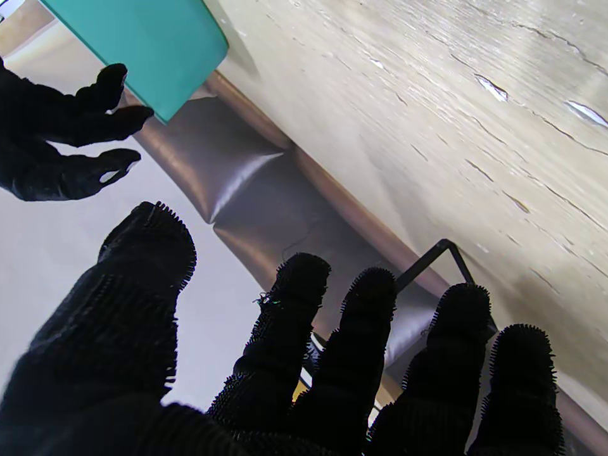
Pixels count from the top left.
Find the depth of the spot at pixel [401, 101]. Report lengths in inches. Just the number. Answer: 9.7
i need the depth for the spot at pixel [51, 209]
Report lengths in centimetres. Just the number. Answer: 67.7
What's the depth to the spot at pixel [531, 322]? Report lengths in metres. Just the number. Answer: 0.344
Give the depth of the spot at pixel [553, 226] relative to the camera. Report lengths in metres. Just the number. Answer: 0.208
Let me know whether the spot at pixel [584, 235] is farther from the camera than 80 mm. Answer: yes
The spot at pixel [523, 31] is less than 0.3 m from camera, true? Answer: yes
